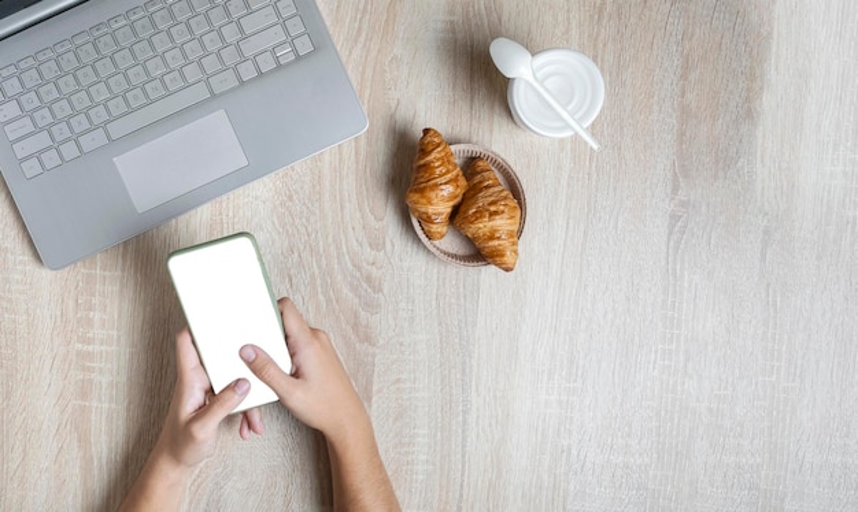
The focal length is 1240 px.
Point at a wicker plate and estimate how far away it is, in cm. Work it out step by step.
Pixel: (457, 238)
Opposite edges: (447, 260), (498, 156)
Size in pixels = √((498 − 447)² + (260 − 156)²) = 116 px
True size ≈ 11.0 cm
Distance from the camera = focal length × true size / size in pixels = 1240 × 11.0 / 116 = 117.6 cm
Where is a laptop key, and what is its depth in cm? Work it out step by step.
Pixel: (158, 110)
Opposite edges: (108, 132), (207, 88)
Size in pixels = √((207 − 108)² + (132 − 88)²) = 108 px
True size ≈ 10.1 cm
Distance from the camera = focal length × true size / size in pixels = 1240 × 10.1 / 108 = 116.0 cm
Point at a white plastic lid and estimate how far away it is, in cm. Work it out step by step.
Pixel: (564, 88)
Opposite edges: (513, 118), (598, 67)
Size in pixels = √((598 − 513)² + (118 − 67)²) = 99 px
True size ≈ 9.2 cm
Distance from the camera = focal length × true size / size in pixels = 1240 × 9.2 / 99 = 115.2 cm
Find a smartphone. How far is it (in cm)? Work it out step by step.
Pixel: (229, 311)
Opposite edges: (209, 242), (259, 404)
Size in pixels = √((259 − 209)² + (404 − 242)²) = 170 px
True size ≈ 14.9 cm
Distance from the camera = focal length × true size / size in pixels = 1240 × 14.9 / 170 = 108.7 cm
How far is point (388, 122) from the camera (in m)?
1.186
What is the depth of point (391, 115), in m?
1.186
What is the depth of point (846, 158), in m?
1.198
